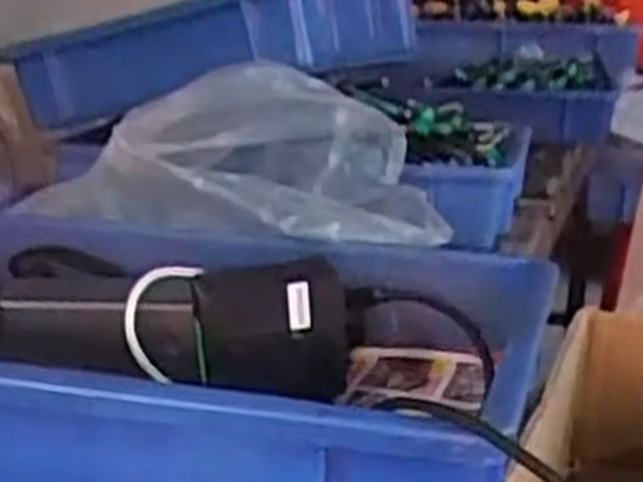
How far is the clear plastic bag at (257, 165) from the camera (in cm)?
70.5
